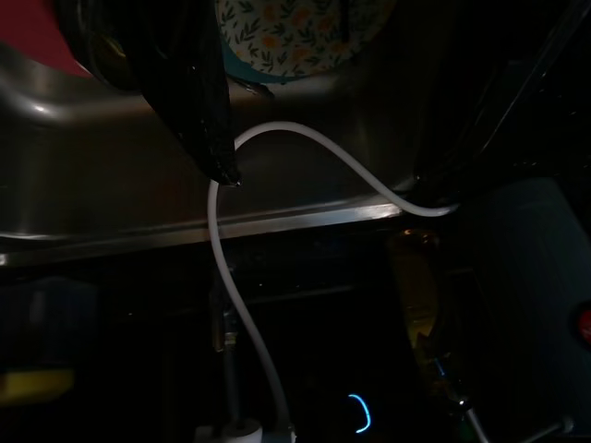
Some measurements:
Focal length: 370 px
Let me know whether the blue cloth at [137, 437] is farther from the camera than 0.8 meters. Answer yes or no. I don't see a blue cloth.
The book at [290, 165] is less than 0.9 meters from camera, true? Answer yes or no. I can't tell, because I don't see any book.
